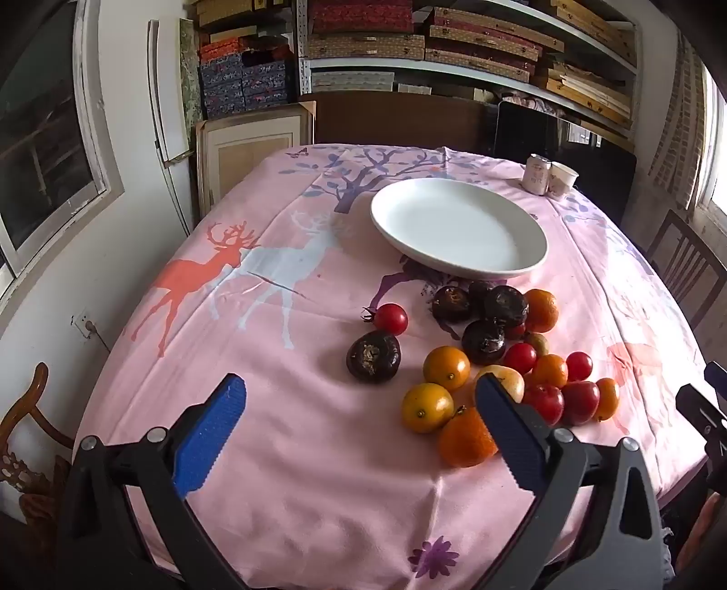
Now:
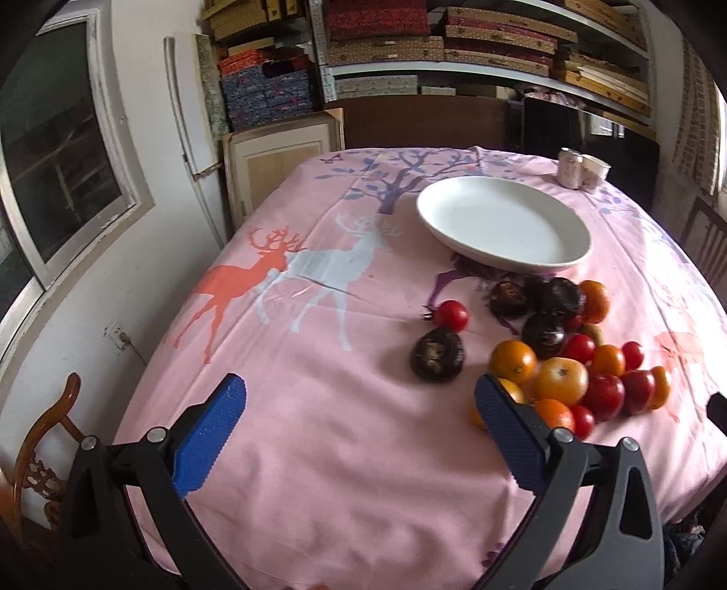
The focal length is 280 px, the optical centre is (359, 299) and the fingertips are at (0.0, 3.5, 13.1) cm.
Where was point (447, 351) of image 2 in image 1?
[382, 353]
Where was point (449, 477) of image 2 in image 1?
[378, 476]
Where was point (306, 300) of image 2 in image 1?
[255, 297]
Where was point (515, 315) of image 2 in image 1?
[458, 320]
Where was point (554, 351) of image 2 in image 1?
[494, 358]
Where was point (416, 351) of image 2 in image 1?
[352, 352]
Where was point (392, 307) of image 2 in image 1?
[335, 307]
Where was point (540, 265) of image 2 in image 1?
[487, 272]
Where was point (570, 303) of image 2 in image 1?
[512, 312]
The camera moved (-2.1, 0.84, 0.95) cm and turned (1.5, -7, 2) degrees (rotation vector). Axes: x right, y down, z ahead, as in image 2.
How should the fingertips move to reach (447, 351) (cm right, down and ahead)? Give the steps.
In image 1: (382, 353)
Lens distortion: too large to triangulate
Estimated depth ≈ 20.4 cm
Right of the camera ≈ 6.7 cm
Down from the camera ≈ 4.0 cm
Offset = (right, down, depth) - fingertips = (6.7, 4.0, 20.4) - (0.0, 3.5, 13.1) = (6.7, 0.5, 7.3) cm
If I closed now, would that point be between the fingertips? no
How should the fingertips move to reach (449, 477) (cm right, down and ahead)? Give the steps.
In image 1: (378, 476)
Lens distortion: too large to triangulate
Estimated depth ≈ 14.4 cm
Right of the camera ≈ 5.6 cm
Down from the camera ≈ 11.3 cm
Offset = (right, down, depth) - fingertips = (5.6, 11.3, 14.4) - (0.0, 3.5, 13.1) = (5.6, 7.8, 1.3) cm
If I closed now, would that point be between the fingertips? no
